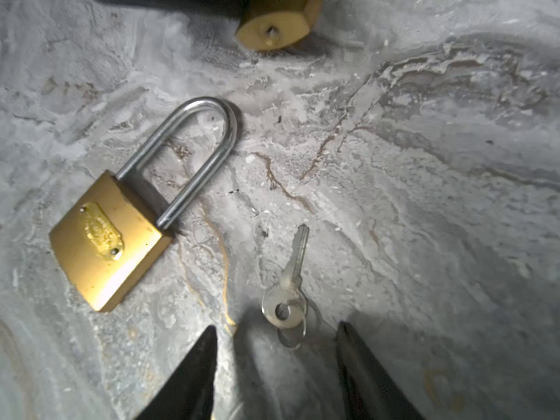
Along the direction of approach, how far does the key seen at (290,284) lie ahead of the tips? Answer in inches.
0.8 in.
